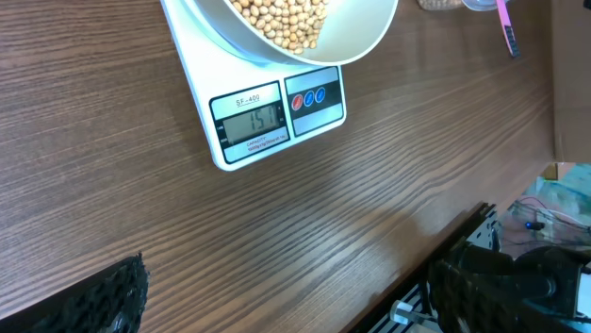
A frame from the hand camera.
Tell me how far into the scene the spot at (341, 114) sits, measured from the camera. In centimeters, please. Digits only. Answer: 32.1
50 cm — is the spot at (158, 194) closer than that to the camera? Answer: Yep.
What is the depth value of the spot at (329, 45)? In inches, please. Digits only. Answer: 9.6
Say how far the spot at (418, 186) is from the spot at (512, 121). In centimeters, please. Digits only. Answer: 33.5
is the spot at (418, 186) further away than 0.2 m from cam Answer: Yep.
